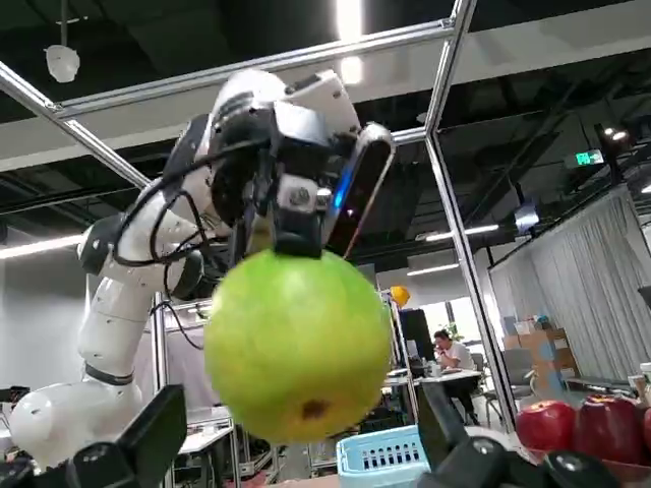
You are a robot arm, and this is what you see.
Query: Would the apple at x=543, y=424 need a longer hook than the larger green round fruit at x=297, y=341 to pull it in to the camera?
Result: Yes.
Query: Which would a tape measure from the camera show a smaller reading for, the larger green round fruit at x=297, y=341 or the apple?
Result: The larger green round fruit.
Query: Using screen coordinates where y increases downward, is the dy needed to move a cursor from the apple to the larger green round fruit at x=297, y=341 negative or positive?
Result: Negative.
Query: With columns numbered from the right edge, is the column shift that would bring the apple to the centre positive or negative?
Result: Positive.
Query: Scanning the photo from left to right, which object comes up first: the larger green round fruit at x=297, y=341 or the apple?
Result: The larger green round fruit.
